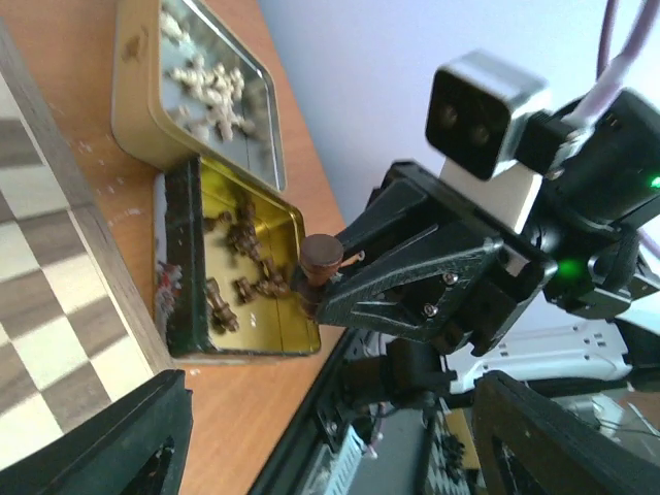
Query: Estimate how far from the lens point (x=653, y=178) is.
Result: Depth: 20.3 centimeters.
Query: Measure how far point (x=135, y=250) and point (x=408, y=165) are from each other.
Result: roughly 22.4 centimeters
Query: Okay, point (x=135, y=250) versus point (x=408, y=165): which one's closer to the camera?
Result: I'd say point (x=408, y=165).
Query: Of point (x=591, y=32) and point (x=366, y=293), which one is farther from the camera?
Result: The farther one is point (x=591, y=32).
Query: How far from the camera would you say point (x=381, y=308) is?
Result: 18.6 centimeters from the camera.
